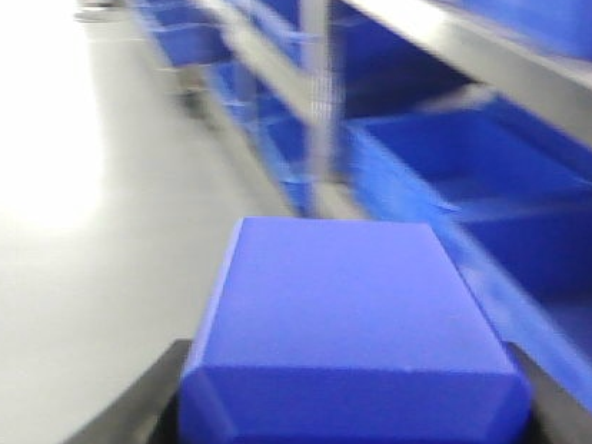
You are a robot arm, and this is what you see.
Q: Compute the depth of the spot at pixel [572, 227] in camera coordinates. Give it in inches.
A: 44.8 in.
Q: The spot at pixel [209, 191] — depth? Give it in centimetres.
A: 239.7 cm.
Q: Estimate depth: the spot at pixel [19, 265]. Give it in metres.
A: 2.018 m.
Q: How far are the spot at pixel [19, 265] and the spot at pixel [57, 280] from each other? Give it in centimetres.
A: 14.8 cm.
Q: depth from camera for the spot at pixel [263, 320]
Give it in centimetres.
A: 10.9 cm.
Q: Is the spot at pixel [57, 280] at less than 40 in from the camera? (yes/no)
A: No.
